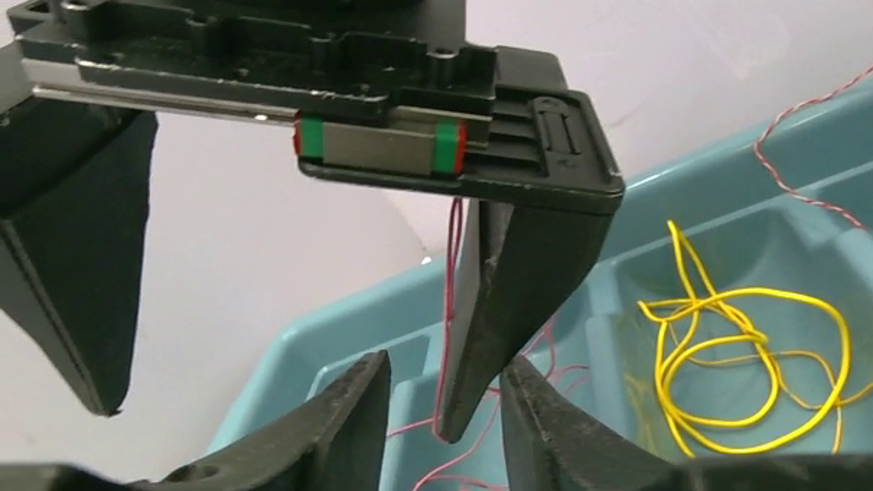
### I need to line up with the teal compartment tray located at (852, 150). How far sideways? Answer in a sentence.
Compared with the fingertips, the teal compartment tray located at (852, 150) sits off to the side by 220 mm right.

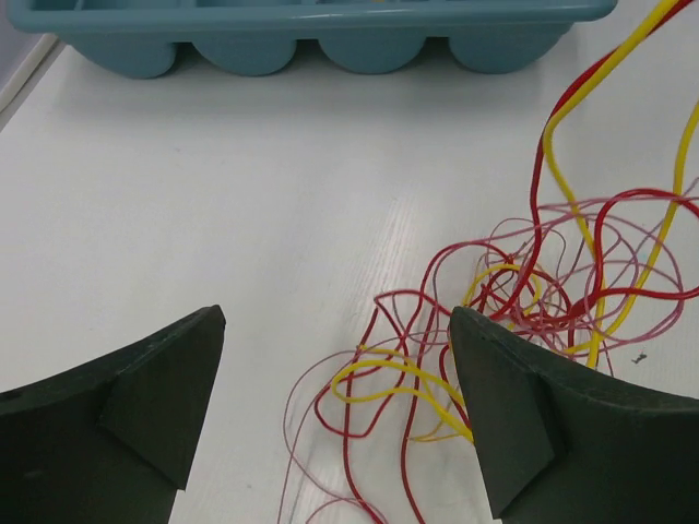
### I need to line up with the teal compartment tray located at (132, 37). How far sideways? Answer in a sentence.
Compared with the fingertips, the teal compartment tray located at (132, 37) sits off to the side by 191 mm left.

